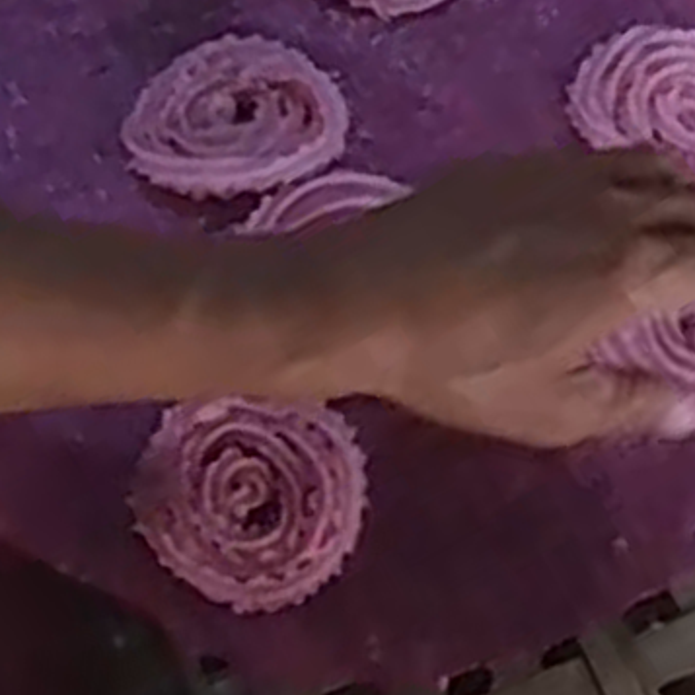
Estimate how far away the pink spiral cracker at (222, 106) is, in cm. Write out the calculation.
Edge pixels: (122, 122), (350, 122)
Actual size ≈ 8.5 cm
Apparent size = 350 − 122 = 228 px
Focal length ≈ 1480 px
Depth = focal length × actual size ÷ apparent size = 1480 × 8.5 ÷ 228 = 55.2 cm
